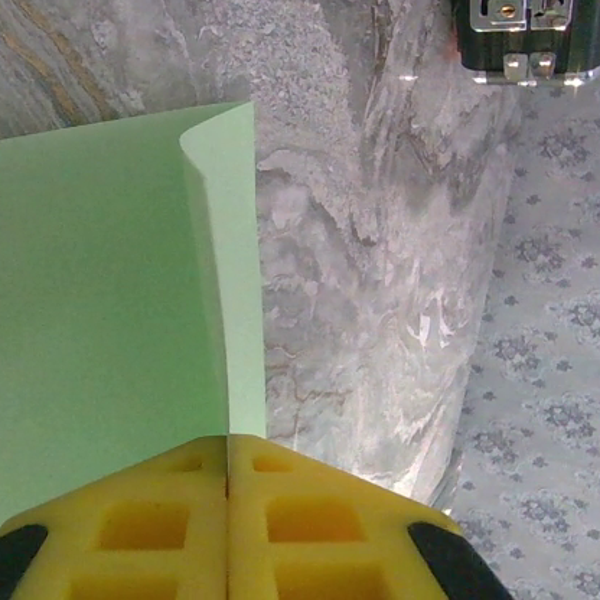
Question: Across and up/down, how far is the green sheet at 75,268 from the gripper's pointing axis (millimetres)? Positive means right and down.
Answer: (-28, -24)

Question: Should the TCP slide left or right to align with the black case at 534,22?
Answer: right

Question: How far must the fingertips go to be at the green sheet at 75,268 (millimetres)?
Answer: 44

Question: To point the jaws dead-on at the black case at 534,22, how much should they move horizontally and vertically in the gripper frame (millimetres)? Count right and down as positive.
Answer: (139, -57)

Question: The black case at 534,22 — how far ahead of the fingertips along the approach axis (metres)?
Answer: 0.204

